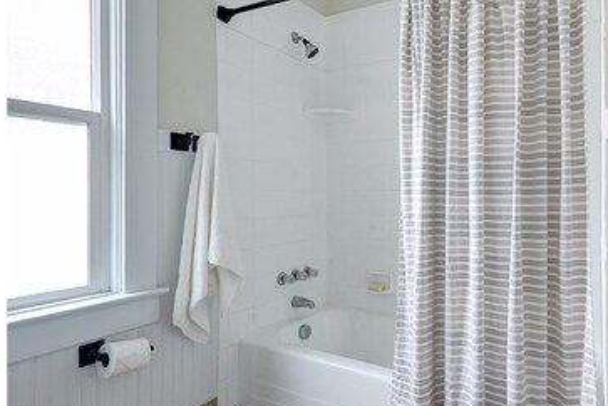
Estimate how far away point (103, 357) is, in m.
1.417
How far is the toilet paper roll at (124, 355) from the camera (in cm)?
144.6
